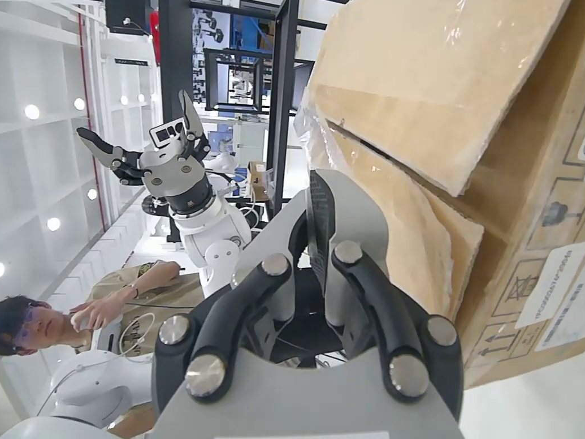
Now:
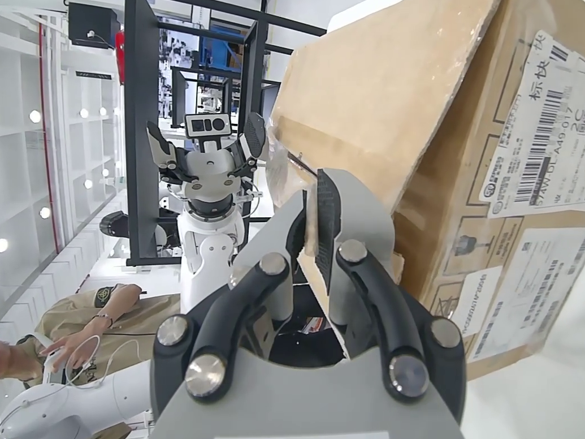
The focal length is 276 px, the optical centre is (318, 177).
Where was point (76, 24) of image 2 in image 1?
[113, 11]
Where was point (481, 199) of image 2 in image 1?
[580, 157]
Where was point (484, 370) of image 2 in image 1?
[549, 360]
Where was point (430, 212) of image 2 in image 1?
[512, 174]
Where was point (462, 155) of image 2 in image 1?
[563, 100]
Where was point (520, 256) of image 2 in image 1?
out of view
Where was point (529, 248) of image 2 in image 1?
out of view
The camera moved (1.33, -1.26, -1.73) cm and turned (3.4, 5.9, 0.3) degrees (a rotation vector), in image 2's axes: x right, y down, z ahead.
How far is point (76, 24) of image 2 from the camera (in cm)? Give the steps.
In image 1: (113, 11)
Lens distortion: too large to triangulate
Depth ~ 301.7 cm
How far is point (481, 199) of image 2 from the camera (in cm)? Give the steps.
In image 1: (580, 157)
Lens distortion: too large to triangulate
Depth ~ 12.7 cm
